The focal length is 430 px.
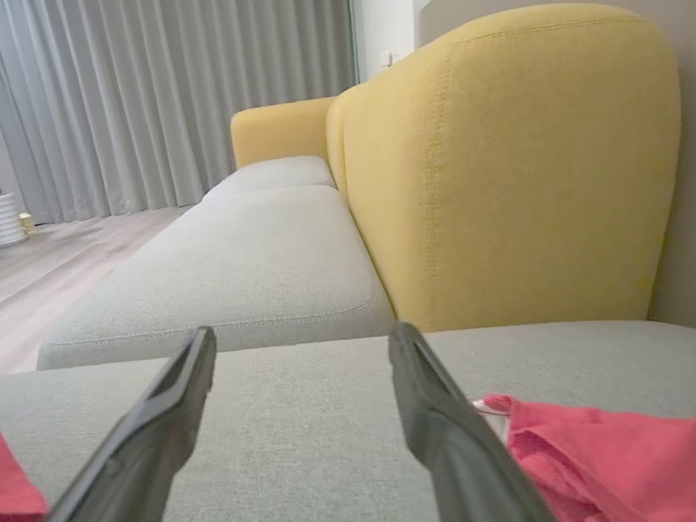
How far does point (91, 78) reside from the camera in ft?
11.065

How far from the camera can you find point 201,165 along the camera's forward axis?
3.681 metres

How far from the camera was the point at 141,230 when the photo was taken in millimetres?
2927

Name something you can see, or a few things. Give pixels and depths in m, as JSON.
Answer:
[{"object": "yellow backrest", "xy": [506, 164], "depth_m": 0.505}]

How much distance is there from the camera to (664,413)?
0.308 m

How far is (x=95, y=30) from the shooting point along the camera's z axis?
3289 millimetres

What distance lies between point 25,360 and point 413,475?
1.456m

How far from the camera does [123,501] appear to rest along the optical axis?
0.059m

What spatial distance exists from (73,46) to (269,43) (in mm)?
1547

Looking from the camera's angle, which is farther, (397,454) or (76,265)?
(76,265)

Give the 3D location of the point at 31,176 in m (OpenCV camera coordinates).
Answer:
(-2.752, -0.752, 3.516)

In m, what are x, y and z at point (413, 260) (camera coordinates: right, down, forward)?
(0.085, 0.000, 0.588)

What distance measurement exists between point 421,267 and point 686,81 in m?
0.363

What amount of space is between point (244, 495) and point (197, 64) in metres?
3.818

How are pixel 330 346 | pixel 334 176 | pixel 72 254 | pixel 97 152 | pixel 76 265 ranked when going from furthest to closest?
pixel 97 152 > pixel 72 254 > pixel 76 265 > pixel 334 176 > pixel 330 346

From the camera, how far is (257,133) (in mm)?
2821

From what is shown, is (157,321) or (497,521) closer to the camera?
(497,521)

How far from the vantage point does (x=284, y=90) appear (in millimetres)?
3600
